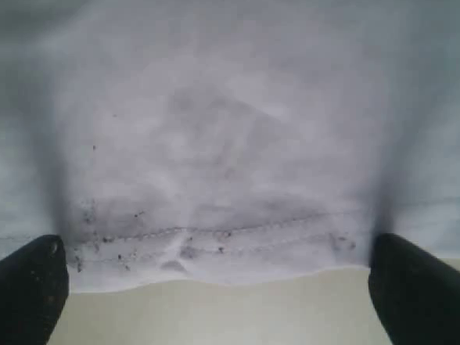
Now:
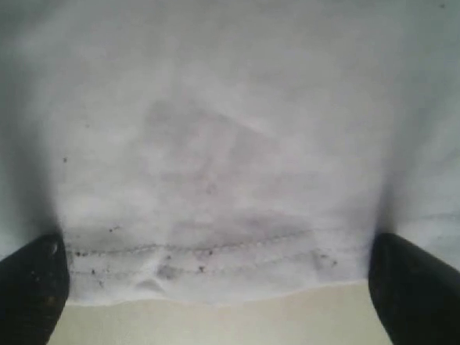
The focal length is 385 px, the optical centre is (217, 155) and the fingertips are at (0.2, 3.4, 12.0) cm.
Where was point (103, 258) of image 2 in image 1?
[129, 242]
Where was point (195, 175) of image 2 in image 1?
[214, 161]
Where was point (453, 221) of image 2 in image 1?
out of view
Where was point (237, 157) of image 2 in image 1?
[253, 143]
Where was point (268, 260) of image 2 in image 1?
[286, 241]
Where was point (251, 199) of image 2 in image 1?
[268, 182]
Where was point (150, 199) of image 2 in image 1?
[172, 184]
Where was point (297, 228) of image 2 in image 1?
[314, 211]
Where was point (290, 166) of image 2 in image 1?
[305, 150]
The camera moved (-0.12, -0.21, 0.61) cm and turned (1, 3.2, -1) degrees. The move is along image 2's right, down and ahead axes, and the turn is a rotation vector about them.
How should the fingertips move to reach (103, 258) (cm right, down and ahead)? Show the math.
In image 1: (129, 242)
Lens distortion: small
With the camera's turn undone = (129, 242) rotated by (-1, -3.2, 1) degrees = (104, 249)
Disparity in y = 249 - 258 = -9 px, too small to triangulate
Estimated depth ≈ 12.0 cm
Right of the camera = (x - centre x) * depth / focal length = (103 - 217) * 12.0 / 385 = -3.6 cm
Down from the camera = (y - centre y) * depth / focal length = (258 - 155) * 12.0 / 385 = 3.2 cm
Offset = (right, down, depth) - fingertips = (-3.6, 3.2, 12.0) - (0.2, 3.4, 12.0) = (-3.8, -0.2, 0.0) cm
Between the fingers? maybe
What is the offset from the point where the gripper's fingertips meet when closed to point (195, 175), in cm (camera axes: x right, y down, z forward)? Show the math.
In image 1: (214, 161)
Lens distortion: small
With the camera's turn undone = (214, 161) rotated by (-1, -3.2, 1) degrees = (192, 168)
Disparity in y = 168 - 175 = -7 px, too small to triangulate
Estimated depth ≈ 11.4 cm
Right of the camera = (x - centre x) * depth / focal length = (195 - 217) * 11.4 / 385 = -0.7 cm
Down from the camera = (y - centre y) * depth / focal length = (175 - 155) * 11.4 / 385 = 0.6 cm
Offset = (right, down, depth) - fingertips = (-0.7, 0.6, 11.4) - (0.2, 3.4, 12.0) = (-0.9, -2.8, -0.6) cm
Between the fingers? no
